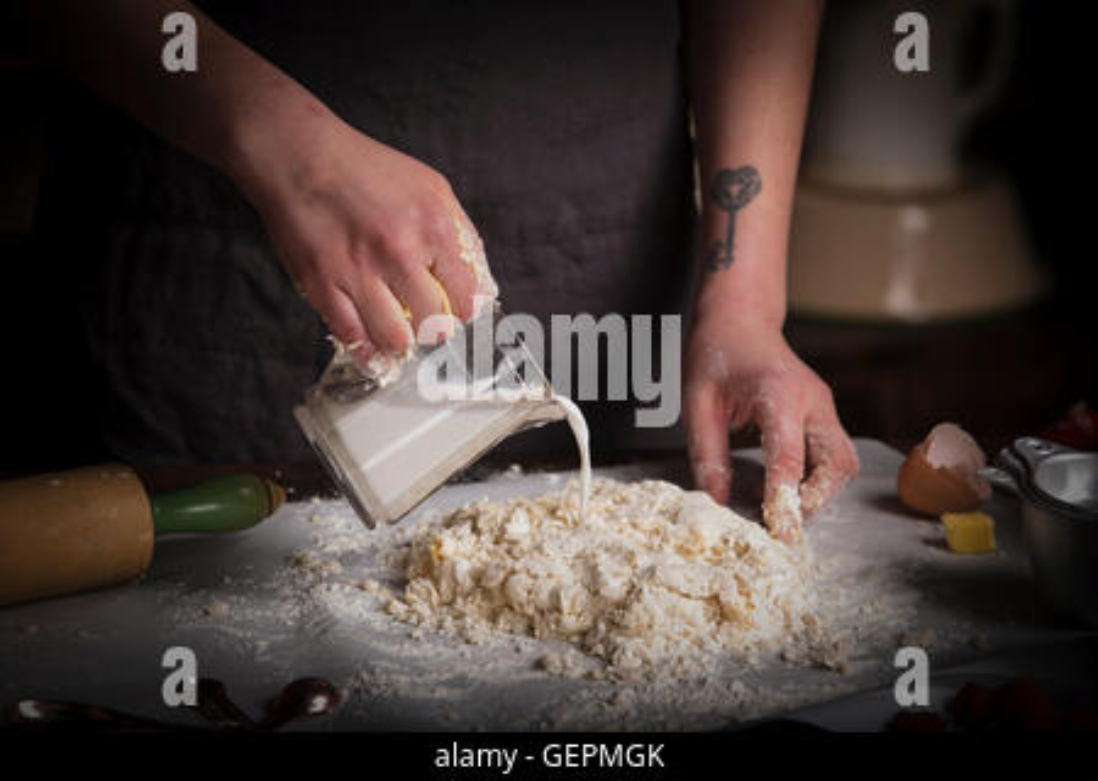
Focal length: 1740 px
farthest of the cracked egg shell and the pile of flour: The cracked egg shell
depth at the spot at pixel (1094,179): 55.6 inches
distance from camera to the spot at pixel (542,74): 41.3 inches
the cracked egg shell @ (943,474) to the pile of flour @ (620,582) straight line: 9.3 inches
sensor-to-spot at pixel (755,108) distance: 42.2 inches
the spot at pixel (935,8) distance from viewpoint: 45.8 inches
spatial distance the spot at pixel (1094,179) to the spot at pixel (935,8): 12.6 inches
